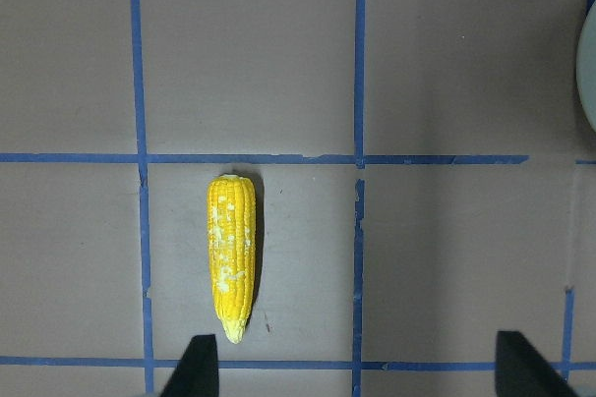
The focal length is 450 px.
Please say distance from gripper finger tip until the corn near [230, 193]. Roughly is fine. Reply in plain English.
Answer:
About 324 mm from the corn.
